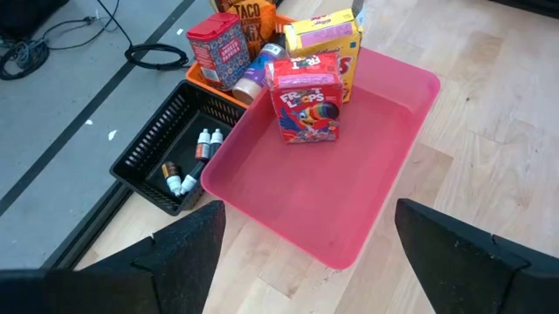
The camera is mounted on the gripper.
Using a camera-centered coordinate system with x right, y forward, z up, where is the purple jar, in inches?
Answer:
[-1.5, 14.8, 4.5]
